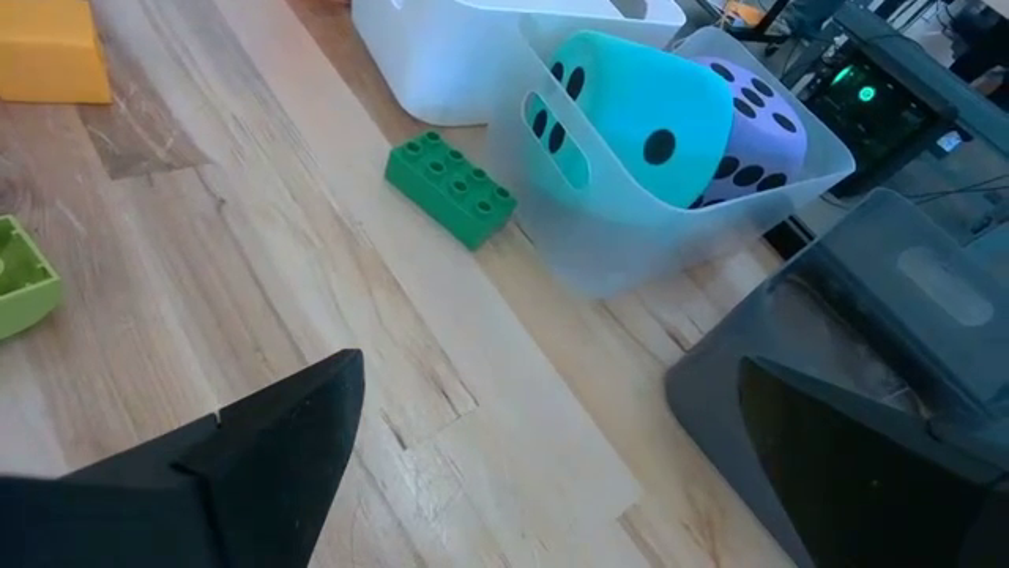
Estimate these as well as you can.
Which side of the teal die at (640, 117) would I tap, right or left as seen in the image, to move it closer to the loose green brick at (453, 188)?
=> Right
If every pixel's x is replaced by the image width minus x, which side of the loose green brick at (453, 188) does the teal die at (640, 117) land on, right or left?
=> Left
